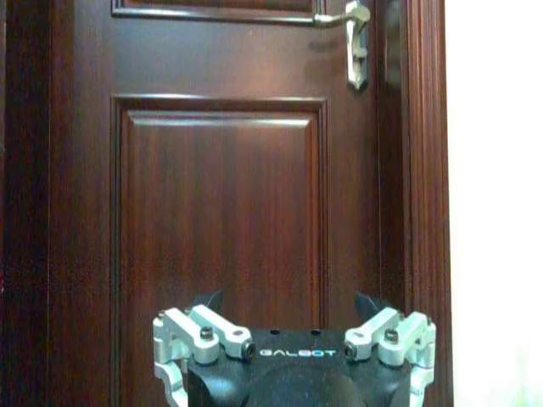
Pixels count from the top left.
From the lens, pixel (366, 234) is about 23.4 inches away.
The range from the camera to pixel (461, 294) is 19.7 inches.
From the lens, pixel (153, 76) is about 22.1 inches away.
The distance between the lens and pixel (305, 231) is 23.0 inches.
Relative to the camera, pixel (74, 257) sits at a depth of 20.9 inches.
The distance between the lens and pixel (69, 231) is 20.9 inches.
Measured in 3D, the distance from pixel (379, 274) to pixel (74, 257) is 24.2 inches.
